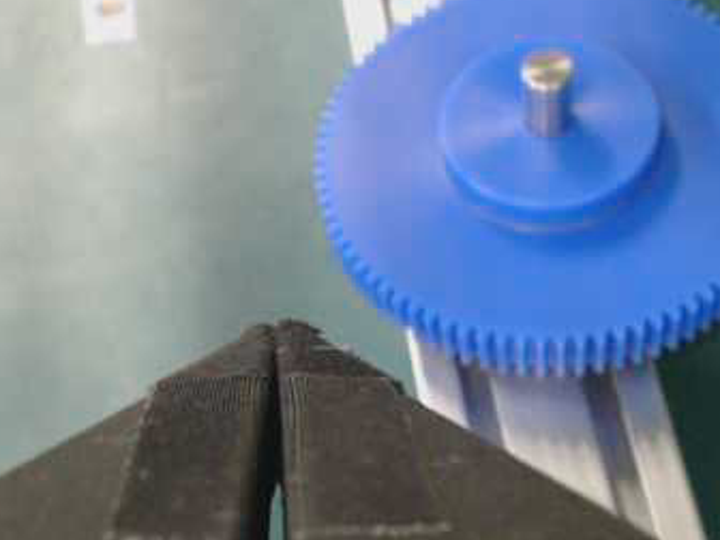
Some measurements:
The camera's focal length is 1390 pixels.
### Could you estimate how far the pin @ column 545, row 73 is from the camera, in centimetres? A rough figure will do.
I'd estimate 33 cm.

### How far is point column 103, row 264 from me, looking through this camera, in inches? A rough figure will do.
It's 16 in away.

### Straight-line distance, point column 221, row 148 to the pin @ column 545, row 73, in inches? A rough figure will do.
Estimated: 5 in.

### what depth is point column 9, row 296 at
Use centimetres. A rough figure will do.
Roughly 41 cm.

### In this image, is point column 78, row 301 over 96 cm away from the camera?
Nope.

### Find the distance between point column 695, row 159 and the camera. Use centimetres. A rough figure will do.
Looks like 34 cm.

